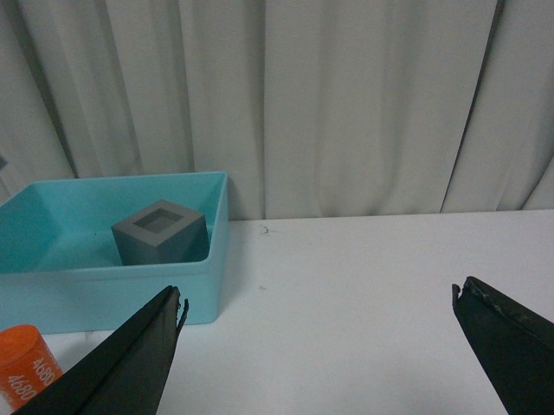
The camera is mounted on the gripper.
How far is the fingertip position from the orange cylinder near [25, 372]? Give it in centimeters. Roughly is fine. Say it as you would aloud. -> thirty-three centimetres
